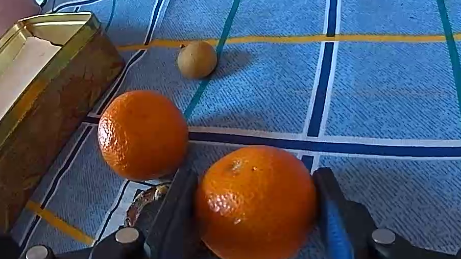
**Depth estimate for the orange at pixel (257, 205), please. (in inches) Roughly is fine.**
About 4 inches.

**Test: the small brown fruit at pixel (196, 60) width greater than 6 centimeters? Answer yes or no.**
no

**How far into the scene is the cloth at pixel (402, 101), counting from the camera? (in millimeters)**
The depth is 149 millimeters.

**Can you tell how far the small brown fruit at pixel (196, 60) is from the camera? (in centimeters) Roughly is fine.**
I'd estimate 19 centimeters.

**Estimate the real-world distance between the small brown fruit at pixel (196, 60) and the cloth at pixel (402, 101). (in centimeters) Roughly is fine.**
12 centimeters or so.

